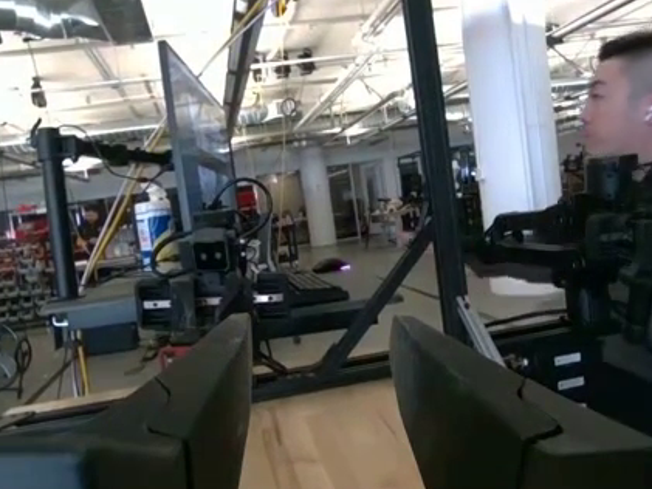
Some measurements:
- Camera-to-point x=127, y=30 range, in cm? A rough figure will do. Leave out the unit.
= 300
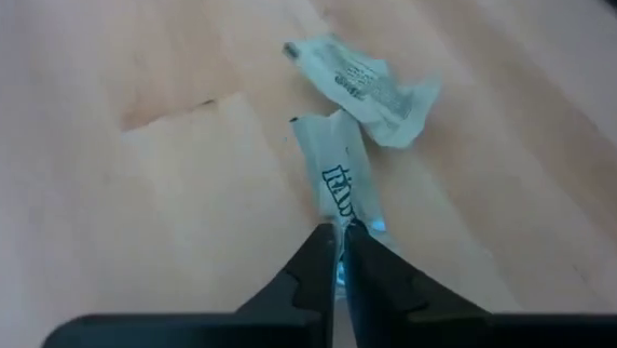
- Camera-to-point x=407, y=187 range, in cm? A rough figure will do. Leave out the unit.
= 12
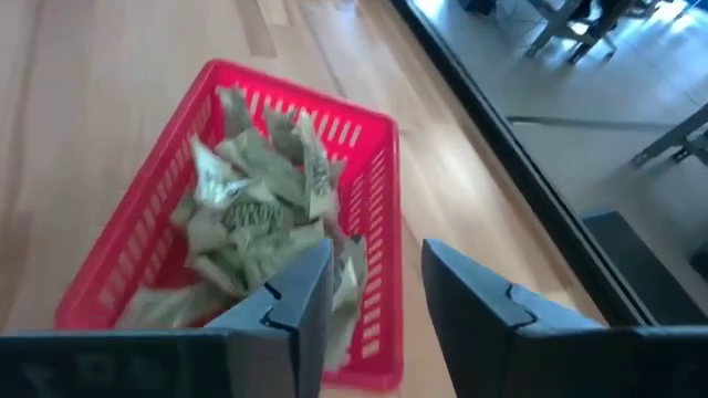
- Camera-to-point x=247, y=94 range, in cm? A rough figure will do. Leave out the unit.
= 20
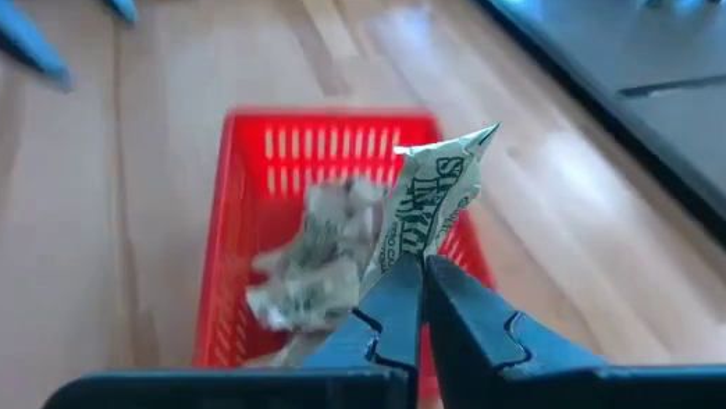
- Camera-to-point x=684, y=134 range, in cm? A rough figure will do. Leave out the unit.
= 181
